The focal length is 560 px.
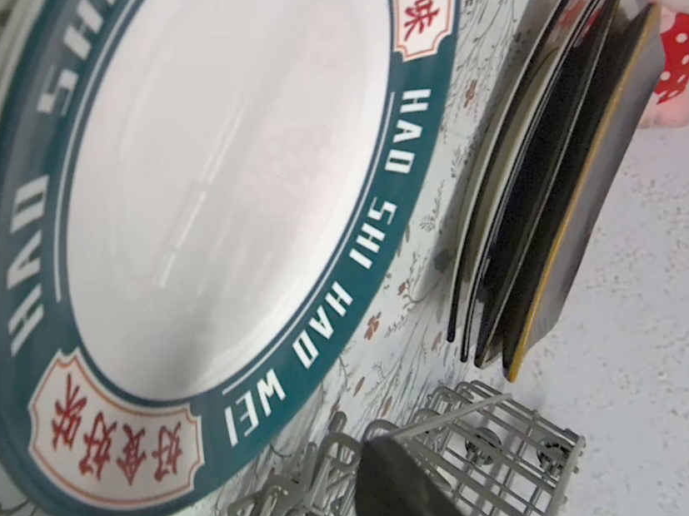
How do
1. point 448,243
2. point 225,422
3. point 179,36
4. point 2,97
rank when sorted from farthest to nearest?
1. point 448,243
2. point 225,422
3. point 179,36
4. point 2,97

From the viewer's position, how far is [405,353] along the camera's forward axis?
406 millimetres

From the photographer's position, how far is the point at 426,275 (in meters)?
0.380

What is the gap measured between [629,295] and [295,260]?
52.9 cm

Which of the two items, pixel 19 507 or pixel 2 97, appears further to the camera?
pixel 19 507

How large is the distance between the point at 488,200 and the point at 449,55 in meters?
0.148

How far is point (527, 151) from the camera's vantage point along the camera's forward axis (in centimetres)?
33.9

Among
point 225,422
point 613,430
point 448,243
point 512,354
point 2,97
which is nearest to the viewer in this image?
point 2,97

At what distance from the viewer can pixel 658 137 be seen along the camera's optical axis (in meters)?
0.660

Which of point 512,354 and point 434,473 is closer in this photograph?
point 512,354

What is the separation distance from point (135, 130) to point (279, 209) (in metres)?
0.070

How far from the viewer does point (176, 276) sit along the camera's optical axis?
14.2 cm

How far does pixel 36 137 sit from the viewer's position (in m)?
0.077

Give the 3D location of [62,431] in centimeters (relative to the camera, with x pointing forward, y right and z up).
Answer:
(11.4, -5.9, -3.5)

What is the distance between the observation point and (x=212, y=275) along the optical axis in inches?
6.15

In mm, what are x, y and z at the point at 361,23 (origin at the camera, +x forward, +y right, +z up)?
(173, 5, 67)

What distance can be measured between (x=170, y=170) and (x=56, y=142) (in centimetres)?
4.0

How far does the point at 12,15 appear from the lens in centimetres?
8.4

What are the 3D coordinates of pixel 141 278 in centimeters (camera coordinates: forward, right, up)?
(13.0, -4.8, -0.5)

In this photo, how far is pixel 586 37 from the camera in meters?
0.323

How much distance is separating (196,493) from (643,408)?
0.558 meters

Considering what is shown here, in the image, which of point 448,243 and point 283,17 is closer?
point 283,17
